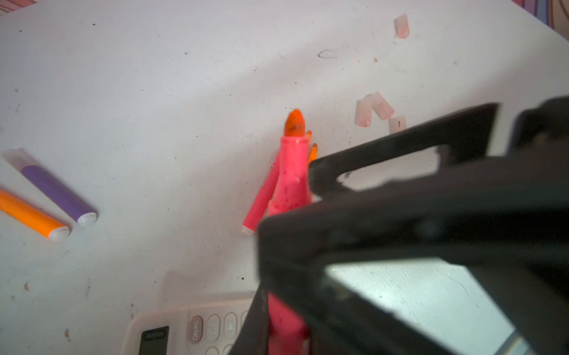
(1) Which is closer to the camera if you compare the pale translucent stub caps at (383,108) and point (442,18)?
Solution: the pale translucent stub caps at (383,108)
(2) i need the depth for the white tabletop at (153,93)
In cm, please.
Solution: 27.3 cm
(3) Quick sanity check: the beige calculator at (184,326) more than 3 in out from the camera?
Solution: yes
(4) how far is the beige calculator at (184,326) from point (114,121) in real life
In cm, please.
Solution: 24.4 cm
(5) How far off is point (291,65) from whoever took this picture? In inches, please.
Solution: 11.7 in
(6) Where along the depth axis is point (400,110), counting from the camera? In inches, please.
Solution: 10.9 in
